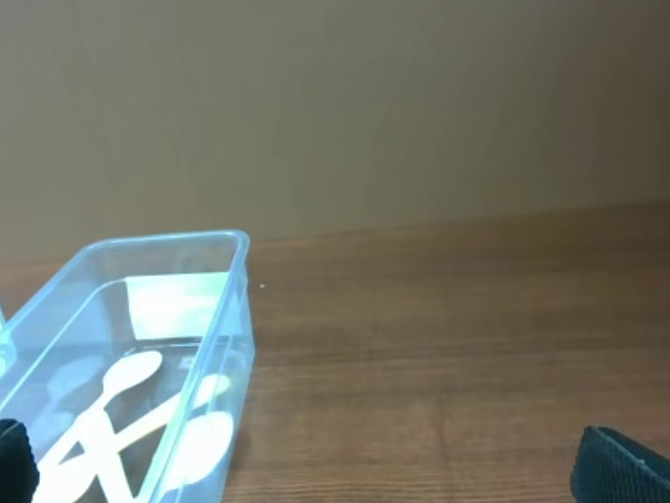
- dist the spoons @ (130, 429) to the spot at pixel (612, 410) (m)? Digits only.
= 0.307
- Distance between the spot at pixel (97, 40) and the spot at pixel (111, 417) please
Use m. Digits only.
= 0.364
